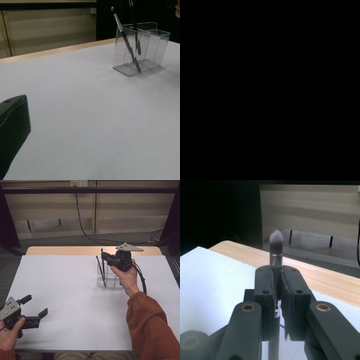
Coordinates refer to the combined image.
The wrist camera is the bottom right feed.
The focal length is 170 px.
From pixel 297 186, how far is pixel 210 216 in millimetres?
683

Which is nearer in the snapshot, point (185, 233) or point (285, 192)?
point (185, 233)

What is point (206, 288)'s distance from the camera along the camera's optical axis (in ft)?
1.171

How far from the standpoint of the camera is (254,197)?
3.733 feet

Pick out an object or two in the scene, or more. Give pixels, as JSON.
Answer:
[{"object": "makeup brush", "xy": [275, 248]}]

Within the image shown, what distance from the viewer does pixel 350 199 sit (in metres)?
1.164

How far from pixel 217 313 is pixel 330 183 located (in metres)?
0.827

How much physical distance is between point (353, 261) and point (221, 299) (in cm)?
142.0

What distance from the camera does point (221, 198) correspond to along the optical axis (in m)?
1.178

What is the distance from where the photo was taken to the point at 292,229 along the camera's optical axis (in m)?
1.547

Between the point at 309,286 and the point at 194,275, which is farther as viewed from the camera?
the point at 194,275

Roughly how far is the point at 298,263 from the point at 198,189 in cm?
97.1

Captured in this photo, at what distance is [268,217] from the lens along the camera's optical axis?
1.622 metres

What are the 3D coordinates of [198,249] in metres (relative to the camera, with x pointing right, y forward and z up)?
(-0.214, 0.507, 0.063)

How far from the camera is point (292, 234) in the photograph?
2042 mm

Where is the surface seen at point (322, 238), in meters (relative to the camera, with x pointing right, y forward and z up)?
(0.558, 1.887, 0.339)

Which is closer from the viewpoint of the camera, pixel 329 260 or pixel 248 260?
pixel 248 260

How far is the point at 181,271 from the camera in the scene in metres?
0.421
